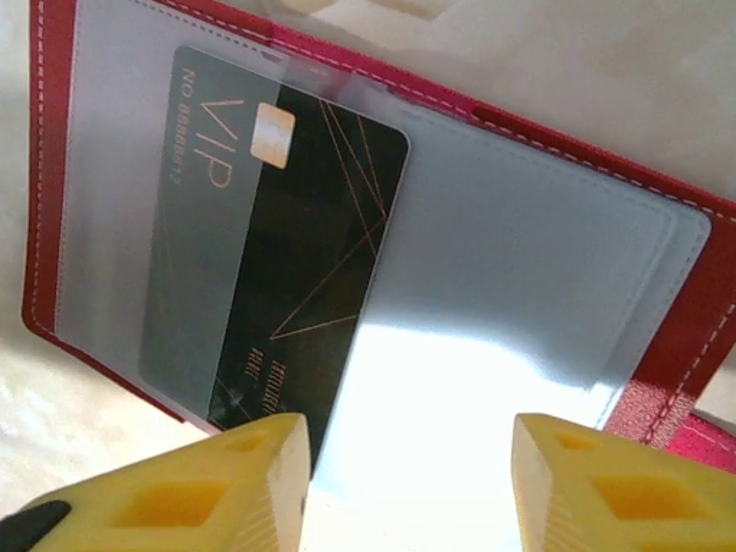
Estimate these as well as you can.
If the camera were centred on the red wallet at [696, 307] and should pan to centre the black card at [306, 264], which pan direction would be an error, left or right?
right
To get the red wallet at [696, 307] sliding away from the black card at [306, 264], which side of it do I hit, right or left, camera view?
left
